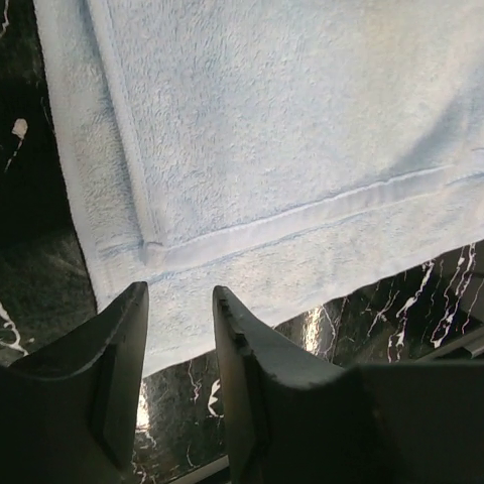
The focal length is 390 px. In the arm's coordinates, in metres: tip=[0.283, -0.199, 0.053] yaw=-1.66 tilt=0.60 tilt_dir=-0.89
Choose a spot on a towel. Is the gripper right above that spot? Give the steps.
Towel: pixel (285, 151)
Where the gripper would land: (141, 250)
Gap right in the image ≈ 0.075 m
Gap up in the image ≈ 0.040 m
Image right, in the arm's axes = (cos(yaw), sin(yaw)) = (cos(-1.66), sin(-1.66)) = (-0.089, -0.996)
Image up, in the arm's axes = (-sin(yaw), cos(yaw)) = (0.996, -0.089)
Move = gap right * image right + gap up * image up = 0.075 * (-0.089, -0.996) + 0.040 * (0.996, -0.089) = (0.033, -0.078) m
Goal = tip + move = (0.283, -0.199) + (0.033, -0.078) = (0.316, -0.277) m
Length of the move = sqrt(0.033^2 + (-0.078)^2) = 0.085 m
Lined up (within 0.02 m)? 0.085 >= 0.02, so no
